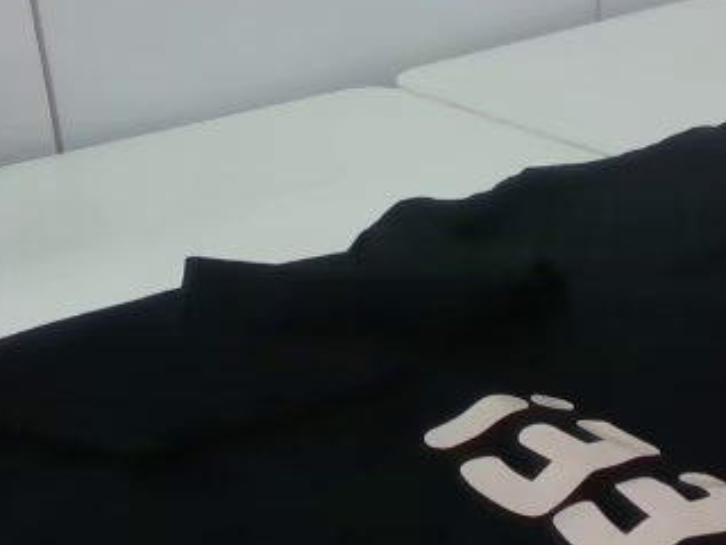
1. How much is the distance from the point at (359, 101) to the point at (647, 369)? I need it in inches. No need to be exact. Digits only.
15
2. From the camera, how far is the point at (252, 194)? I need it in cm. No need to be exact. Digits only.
67
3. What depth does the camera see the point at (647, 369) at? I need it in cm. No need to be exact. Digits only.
46
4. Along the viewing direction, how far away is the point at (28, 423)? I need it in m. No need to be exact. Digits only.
0.45
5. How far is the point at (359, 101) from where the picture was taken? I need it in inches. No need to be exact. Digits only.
32
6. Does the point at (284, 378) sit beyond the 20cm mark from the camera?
Yes
